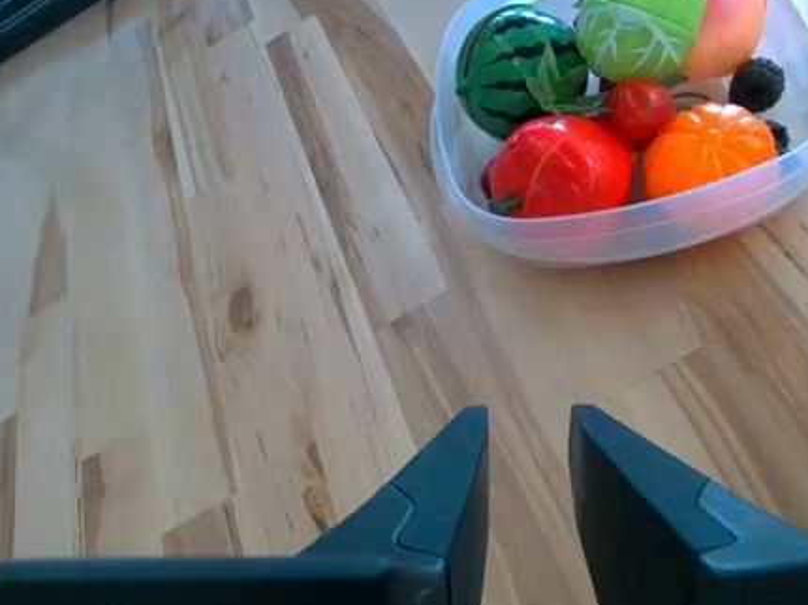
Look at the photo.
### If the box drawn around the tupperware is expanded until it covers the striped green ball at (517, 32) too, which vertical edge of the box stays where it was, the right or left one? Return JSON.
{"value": "right"}

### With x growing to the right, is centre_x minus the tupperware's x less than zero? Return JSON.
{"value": "yes"}

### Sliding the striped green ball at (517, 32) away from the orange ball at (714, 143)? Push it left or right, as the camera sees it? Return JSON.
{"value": "left"}

